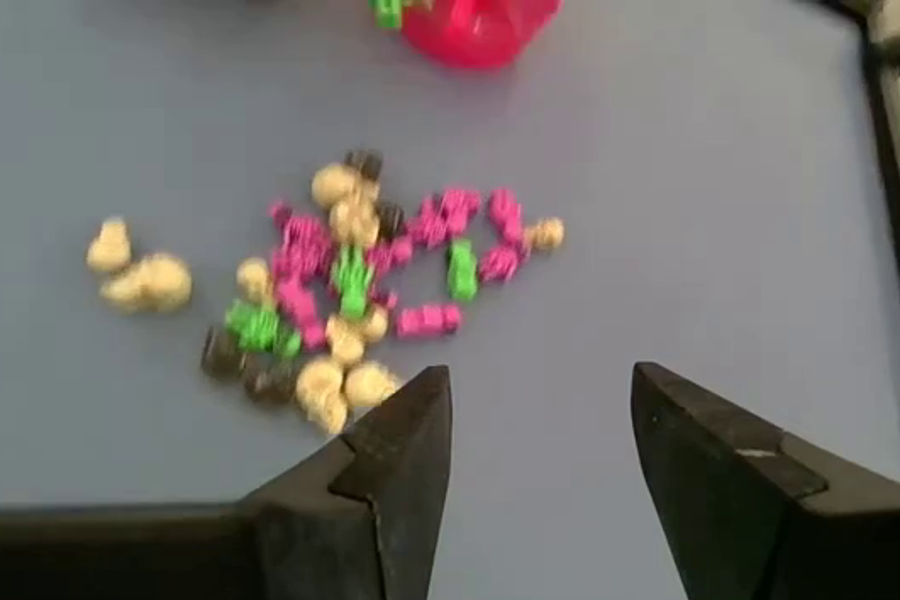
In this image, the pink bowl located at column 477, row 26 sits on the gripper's left.
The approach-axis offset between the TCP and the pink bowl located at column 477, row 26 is 28.6 centimeters.
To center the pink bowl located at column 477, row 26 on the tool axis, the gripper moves 1.7 centimeters to the left and 9.8 centimeters up.
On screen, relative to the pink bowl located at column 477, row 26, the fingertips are lower.
